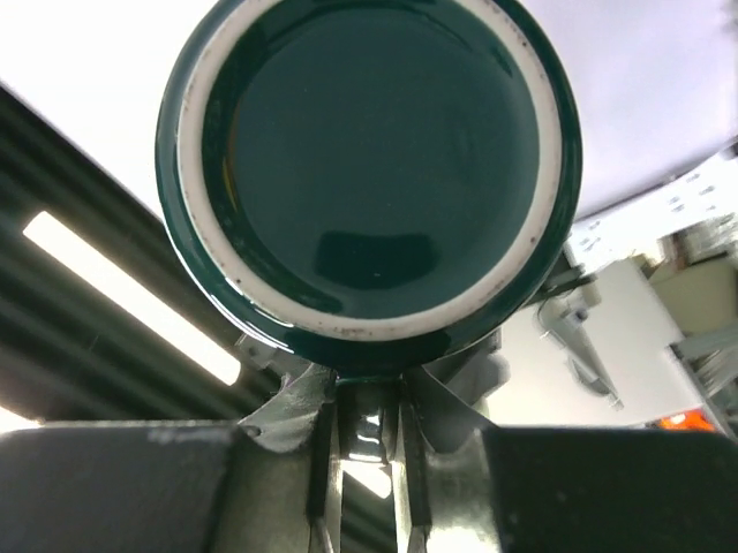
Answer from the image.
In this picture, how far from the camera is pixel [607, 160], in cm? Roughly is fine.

75

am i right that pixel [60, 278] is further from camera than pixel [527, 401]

No.

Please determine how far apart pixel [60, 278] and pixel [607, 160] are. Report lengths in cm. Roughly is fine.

194

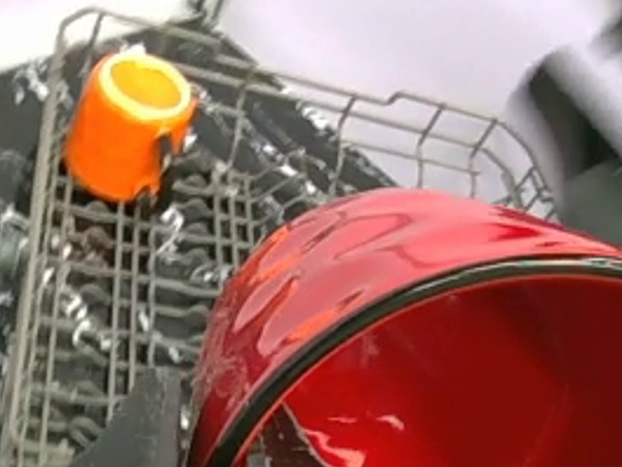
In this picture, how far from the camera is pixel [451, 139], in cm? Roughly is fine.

93

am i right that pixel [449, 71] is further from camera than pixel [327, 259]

Yes.

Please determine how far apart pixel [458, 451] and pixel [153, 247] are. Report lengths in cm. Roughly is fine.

55

